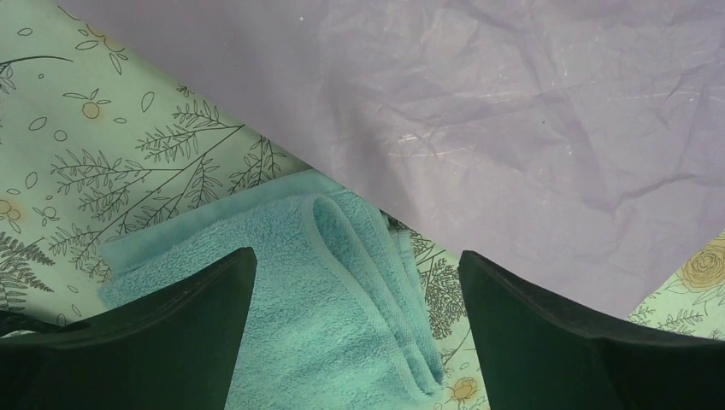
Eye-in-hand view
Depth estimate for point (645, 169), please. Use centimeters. 20.3 centimeters
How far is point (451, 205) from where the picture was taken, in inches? 7.9 inches
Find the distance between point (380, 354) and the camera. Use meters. 0.199 meters
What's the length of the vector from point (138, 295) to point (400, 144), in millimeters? 154 millimeters
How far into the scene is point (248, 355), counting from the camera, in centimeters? 19.9 centimeters
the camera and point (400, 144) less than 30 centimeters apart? Yes
